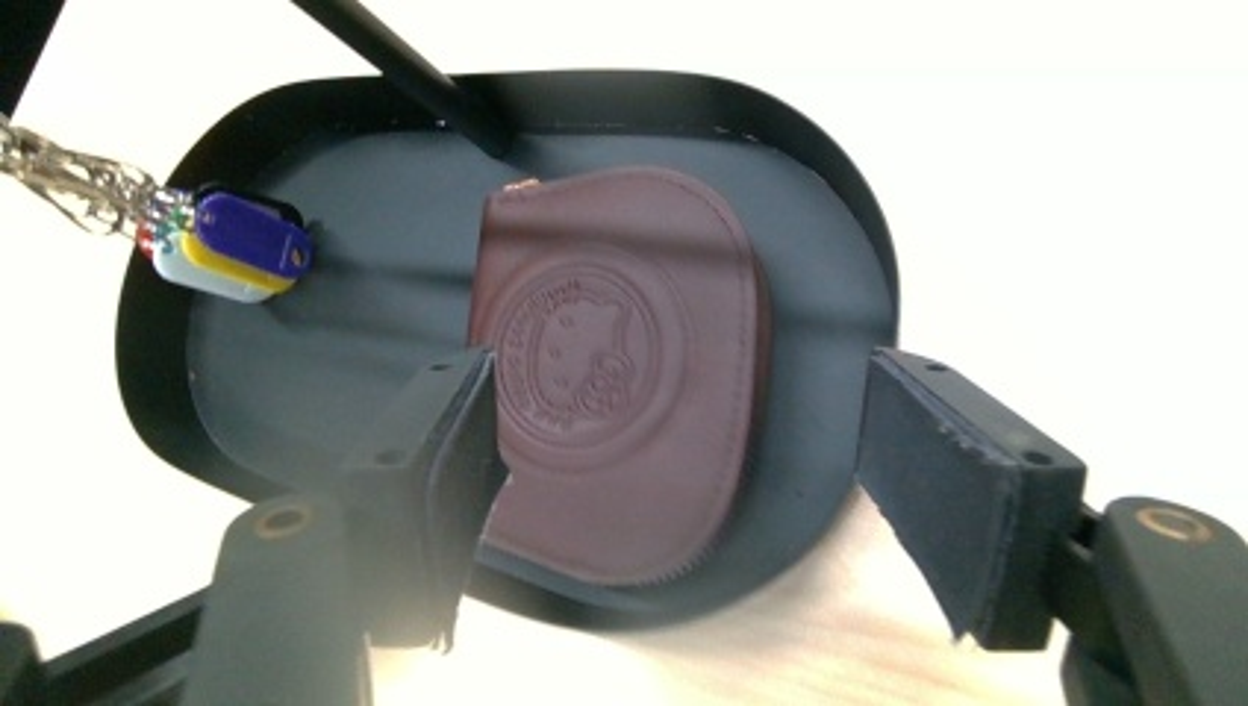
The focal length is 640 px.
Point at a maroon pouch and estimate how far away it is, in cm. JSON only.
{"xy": [625, 360], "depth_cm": 16.6}
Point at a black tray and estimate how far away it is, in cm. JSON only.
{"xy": [846, 222], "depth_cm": 17.9}
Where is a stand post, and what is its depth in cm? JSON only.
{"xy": [392, 57], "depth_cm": 18.6}
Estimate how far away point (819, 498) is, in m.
0.17
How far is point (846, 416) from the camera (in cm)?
16.9
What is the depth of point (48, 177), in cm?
19.1
